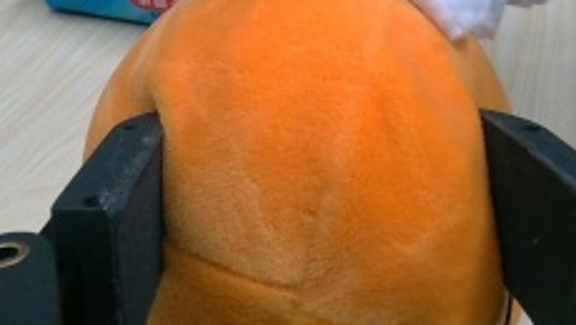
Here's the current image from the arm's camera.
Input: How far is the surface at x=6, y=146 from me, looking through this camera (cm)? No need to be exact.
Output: 25 cm
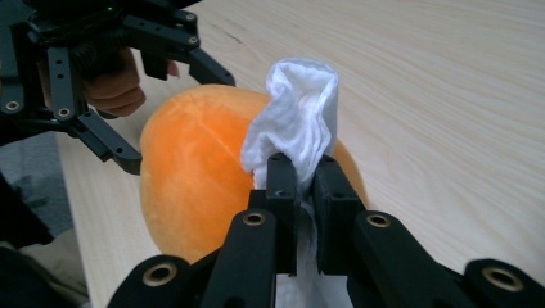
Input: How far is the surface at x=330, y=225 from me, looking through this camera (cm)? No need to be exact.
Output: 7 cm
